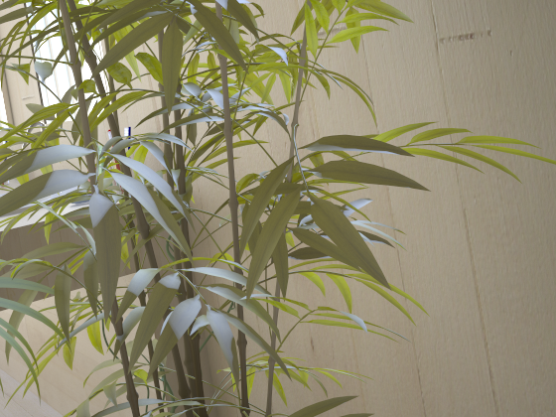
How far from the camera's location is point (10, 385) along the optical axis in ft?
11.5

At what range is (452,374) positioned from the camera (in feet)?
4.97

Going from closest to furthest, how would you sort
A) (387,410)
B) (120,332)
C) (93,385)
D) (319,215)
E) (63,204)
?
(319,215), (120,332), (63,204), (387,410), (93,385)

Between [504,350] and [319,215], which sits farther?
[504,350]

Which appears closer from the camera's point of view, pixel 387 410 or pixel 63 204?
pixel 63 204

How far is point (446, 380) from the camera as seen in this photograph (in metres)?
1.53

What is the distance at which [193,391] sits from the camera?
1143 millimetres

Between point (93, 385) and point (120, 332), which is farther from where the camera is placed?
point (93, 385)

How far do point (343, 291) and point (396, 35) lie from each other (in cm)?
44

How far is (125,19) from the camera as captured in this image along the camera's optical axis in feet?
2.95

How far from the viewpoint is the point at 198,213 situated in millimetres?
2194

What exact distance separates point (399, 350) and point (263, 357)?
1.60ft

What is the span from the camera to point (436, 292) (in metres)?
1.50

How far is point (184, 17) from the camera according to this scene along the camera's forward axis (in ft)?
4.05

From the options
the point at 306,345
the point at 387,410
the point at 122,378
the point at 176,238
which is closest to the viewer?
the point at 176,238

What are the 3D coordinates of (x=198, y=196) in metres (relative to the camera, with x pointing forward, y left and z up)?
(2.17, 0.20, 0.03)

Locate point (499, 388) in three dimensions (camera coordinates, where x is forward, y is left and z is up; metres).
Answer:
(1.42, -0.35, -0.28)

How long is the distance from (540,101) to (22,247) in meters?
1.29

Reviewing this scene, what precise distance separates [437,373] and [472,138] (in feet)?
2.41

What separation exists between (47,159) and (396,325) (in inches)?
40.0

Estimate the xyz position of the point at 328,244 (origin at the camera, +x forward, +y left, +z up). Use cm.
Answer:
(94, -5, -4)

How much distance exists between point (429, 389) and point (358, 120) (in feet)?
1.57

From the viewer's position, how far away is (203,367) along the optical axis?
2.31 metres
